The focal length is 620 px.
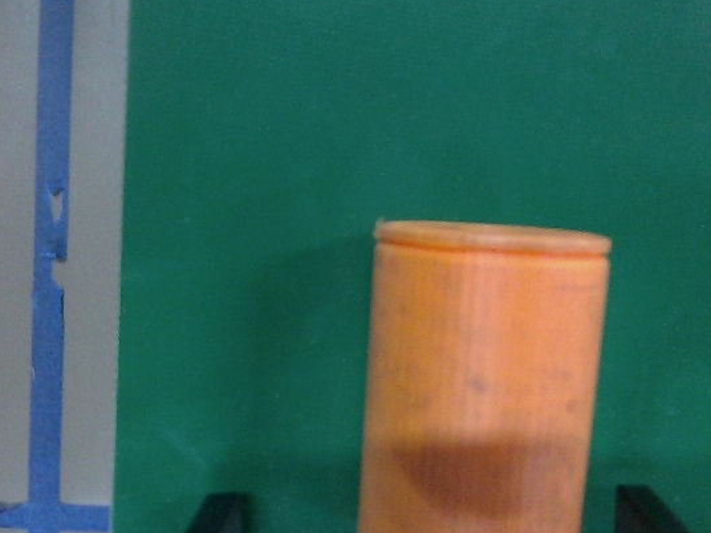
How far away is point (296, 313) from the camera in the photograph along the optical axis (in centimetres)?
13.8

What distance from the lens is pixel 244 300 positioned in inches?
5.38

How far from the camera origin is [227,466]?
140mm

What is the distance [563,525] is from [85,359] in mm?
155

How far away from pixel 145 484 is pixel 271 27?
0.10 metres

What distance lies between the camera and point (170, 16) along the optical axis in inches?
5.07

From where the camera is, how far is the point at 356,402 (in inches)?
5.58

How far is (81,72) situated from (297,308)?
0.375 ft

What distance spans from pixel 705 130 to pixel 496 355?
0.07 metres

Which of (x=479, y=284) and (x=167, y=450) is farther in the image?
(x=167, y=450)

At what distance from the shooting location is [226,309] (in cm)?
13.7

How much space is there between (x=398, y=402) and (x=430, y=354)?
0.042ft

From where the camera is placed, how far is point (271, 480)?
0.14 meters

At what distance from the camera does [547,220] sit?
0.14 m

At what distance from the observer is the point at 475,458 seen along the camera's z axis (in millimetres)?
121

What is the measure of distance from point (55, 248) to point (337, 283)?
111 millimetres

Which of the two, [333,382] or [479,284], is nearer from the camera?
[479,284]

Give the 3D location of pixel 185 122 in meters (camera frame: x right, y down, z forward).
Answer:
(-0.036, -0.030, 0.132)

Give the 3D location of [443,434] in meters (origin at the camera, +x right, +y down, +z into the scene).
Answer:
(0.018, 0.034, 0.122)

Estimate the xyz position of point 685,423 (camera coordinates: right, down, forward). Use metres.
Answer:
(0.082, 0.039, 0.149)
